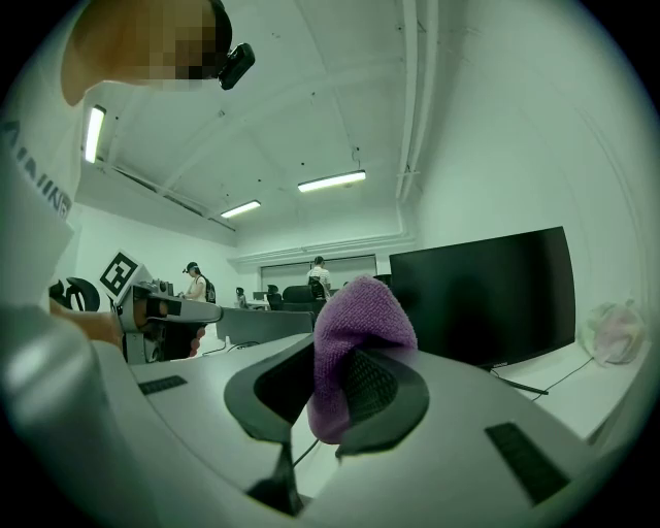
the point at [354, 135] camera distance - 2.17m.
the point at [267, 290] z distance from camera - 4.75m.
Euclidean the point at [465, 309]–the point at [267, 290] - 5.08m.
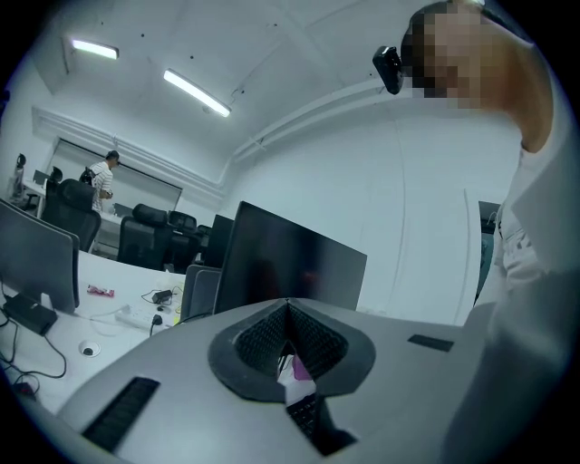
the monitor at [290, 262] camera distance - 0.31m.
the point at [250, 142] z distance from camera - 2.24m.
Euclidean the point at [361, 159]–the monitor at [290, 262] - 1.49m.
